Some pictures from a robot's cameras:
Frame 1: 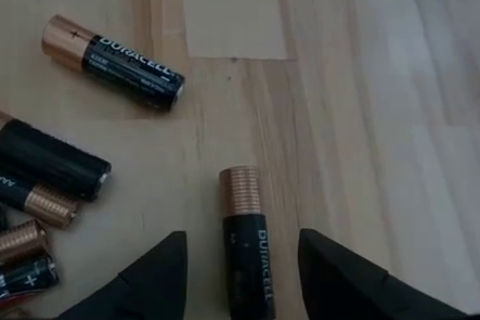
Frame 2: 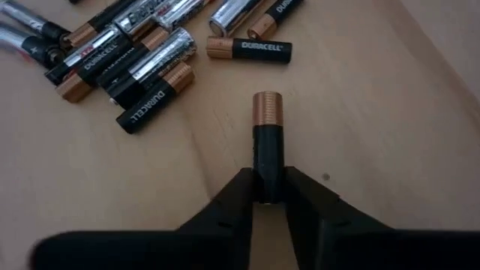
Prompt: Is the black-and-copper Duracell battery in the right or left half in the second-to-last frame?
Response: left

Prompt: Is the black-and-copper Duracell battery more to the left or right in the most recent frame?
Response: left

